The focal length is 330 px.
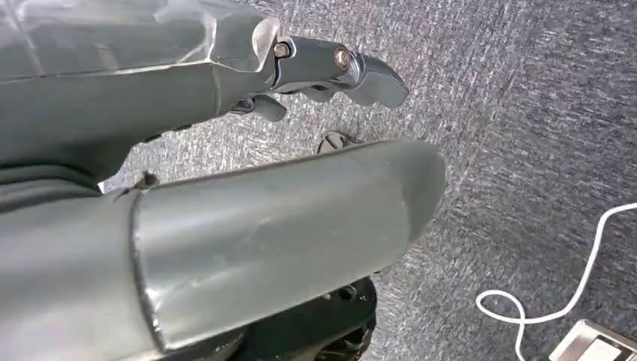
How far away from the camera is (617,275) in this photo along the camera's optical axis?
53.2 cm

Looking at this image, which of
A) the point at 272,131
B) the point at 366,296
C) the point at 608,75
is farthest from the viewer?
the point at 272,131

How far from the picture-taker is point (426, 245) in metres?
0.68

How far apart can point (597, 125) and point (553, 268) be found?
25.3 centimetres

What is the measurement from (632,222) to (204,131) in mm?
913

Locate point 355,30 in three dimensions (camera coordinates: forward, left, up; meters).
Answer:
(0.630, -0.073, 0.294)

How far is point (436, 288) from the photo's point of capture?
0.70 metres

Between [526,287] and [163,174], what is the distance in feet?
3.27

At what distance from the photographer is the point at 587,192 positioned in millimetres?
519

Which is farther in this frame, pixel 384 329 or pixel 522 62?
pixel 384 329

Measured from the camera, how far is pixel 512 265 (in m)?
0.61

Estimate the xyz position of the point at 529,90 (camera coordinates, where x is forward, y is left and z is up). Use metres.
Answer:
(0.519, -0.339, 0.147)

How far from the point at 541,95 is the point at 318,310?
49.4 cm

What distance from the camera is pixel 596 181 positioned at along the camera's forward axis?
0.51 metres

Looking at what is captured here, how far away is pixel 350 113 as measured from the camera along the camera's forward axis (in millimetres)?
679

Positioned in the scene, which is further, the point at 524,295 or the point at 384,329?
the point at 384,329

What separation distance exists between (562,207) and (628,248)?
11.0cm

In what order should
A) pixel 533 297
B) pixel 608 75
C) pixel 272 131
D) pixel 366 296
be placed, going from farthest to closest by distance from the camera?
pixel 272 131 → pixel 533 297 → pixel 608 75 → pixel 366 296

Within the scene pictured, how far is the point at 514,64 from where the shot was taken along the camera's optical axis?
1.701ft

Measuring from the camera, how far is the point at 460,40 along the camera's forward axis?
0.55 m

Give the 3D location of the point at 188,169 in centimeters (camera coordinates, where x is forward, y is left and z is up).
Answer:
(95.9, 38.0, 3.8)

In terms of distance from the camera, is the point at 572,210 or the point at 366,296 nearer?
the point at 366,296

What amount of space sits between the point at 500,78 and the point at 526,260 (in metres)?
0.33
